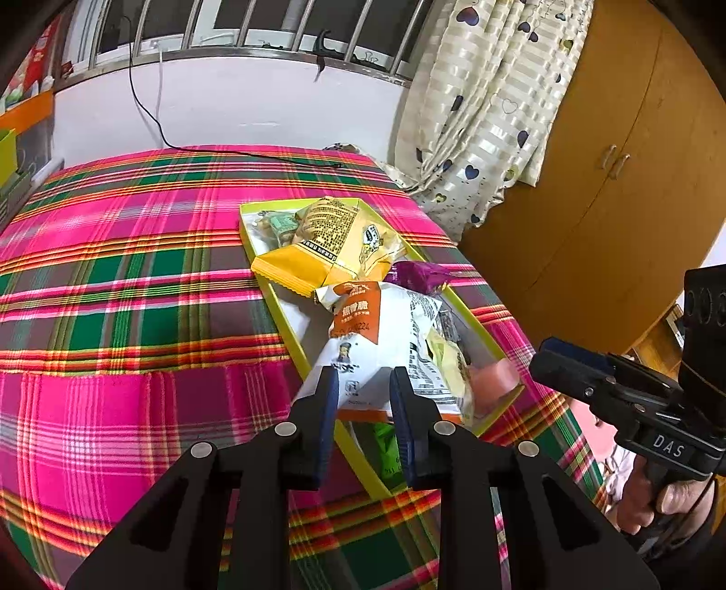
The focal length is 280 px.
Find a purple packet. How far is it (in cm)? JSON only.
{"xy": [422, 277], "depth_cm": 21.8}
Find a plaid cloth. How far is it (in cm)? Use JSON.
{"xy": [132, 297], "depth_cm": 18.1}
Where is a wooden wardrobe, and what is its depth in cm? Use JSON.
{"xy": [588, 254], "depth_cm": 65.7}
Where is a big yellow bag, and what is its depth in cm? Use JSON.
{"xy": [336, 246], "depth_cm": 17.8}
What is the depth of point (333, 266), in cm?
17.7
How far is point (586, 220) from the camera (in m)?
0.641
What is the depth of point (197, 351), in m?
0.175
